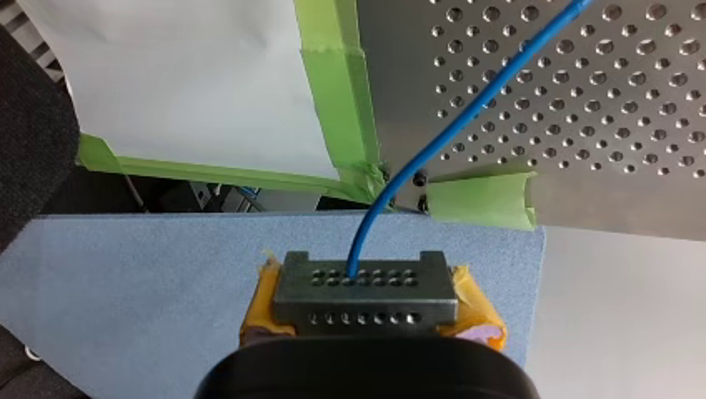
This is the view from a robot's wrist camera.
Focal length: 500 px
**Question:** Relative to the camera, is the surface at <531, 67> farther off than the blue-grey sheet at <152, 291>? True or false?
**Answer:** False

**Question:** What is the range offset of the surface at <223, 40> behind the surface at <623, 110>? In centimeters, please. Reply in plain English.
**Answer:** Around 5 centimetres deeper.

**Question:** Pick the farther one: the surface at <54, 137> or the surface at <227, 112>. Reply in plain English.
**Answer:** The surface at <54, 137> is the more distant one.

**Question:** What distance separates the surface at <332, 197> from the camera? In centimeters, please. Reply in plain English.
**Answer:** Maybe 45 centimetres.

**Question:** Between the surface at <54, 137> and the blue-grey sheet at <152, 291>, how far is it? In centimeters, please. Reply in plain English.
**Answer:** It comes to 18 centimetres.

